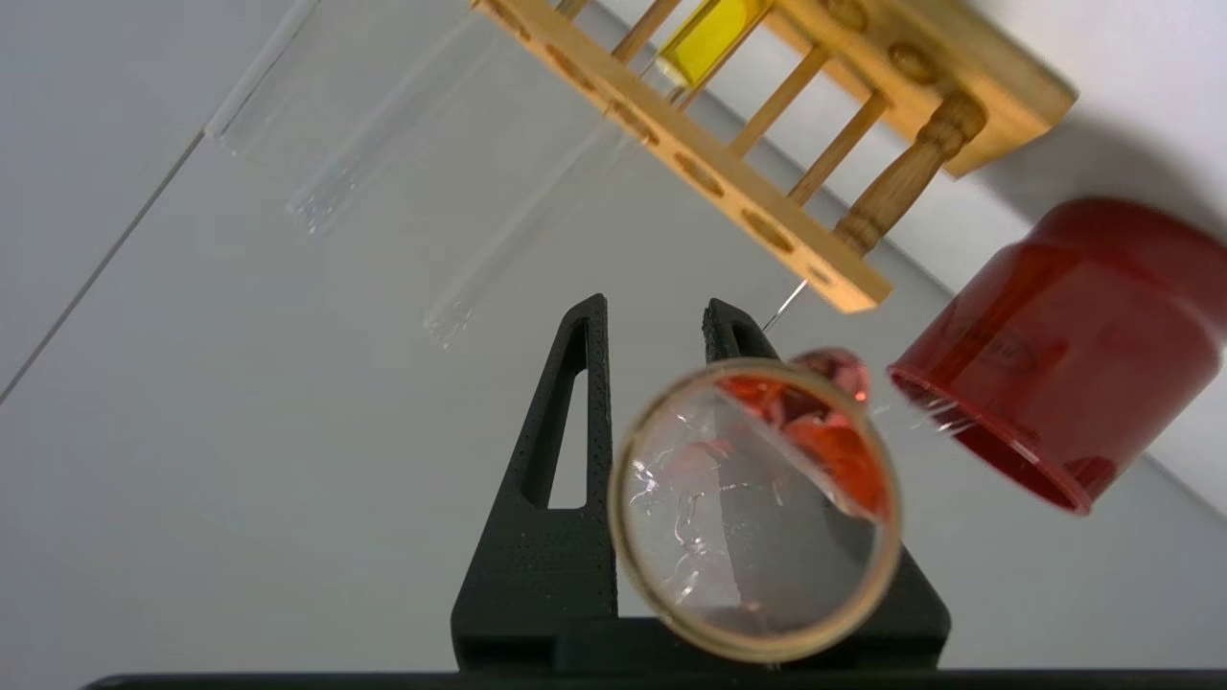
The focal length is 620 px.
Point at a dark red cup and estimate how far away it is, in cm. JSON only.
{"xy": [1071, 348], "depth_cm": 19.9}
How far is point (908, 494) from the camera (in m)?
0.412
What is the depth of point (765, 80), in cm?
33.4
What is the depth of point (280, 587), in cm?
46.8
